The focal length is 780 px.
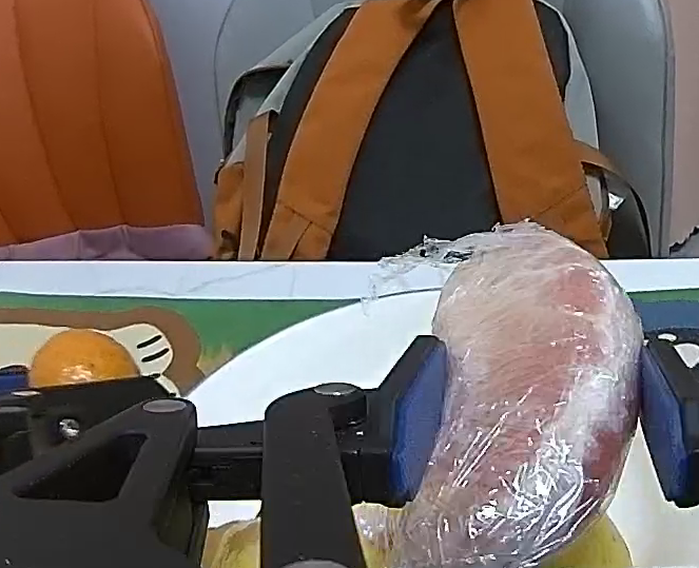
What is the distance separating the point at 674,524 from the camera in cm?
19.5

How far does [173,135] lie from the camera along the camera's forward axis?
3.223 ft

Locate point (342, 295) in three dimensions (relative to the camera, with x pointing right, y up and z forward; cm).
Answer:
(-0.4, -0.6, 41.4)

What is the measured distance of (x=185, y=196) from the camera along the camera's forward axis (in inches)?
40.22

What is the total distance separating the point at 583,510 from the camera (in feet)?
0.355

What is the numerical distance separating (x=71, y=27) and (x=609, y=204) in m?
0.762

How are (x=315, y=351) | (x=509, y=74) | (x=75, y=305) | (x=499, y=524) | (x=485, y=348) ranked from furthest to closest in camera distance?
1. (x=509, y=74)
2. (x=75, y=305)
3. (x=315, y=351)
4. (x=485, y=348)
5. (x=499, y=524)

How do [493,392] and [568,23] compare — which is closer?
[493,392]

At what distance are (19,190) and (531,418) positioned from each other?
42.98 inches

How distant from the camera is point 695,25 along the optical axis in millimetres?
1234

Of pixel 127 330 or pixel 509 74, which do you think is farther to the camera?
pixel 509 74

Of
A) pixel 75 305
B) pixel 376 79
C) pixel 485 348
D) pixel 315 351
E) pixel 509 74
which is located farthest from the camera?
pixel 376 79

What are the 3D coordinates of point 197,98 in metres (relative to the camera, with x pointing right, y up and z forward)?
(-0.216, 0.247, 1.057)

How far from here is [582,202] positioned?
572mm

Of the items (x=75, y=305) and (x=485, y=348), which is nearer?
(x=485, y=348)

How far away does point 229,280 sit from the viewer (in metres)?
0.454

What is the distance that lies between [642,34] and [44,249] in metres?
0.850

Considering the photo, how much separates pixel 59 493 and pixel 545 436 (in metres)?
0.068

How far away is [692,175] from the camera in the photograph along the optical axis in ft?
4.597

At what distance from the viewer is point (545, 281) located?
0.445 ft

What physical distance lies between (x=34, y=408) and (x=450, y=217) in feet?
1.524

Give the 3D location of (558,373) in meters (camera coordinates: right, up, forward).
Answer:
(0.032, -0.014, 0.120)

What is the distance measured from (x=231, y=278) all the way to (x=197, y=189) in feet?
1.984
